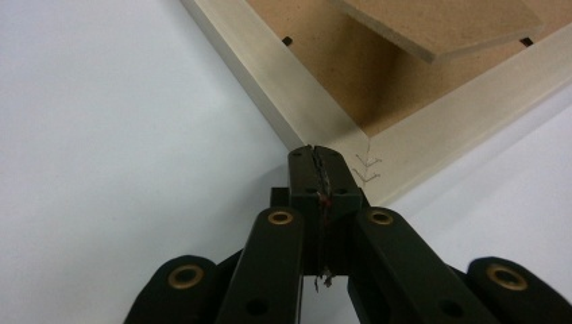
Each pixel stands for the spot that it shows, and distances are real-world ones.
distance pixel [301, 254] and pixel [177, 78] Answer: 14.2 cm
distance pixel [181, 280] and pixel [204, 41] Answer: 16.2 cm
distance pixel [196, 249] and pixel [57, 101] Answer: 11.2 cm
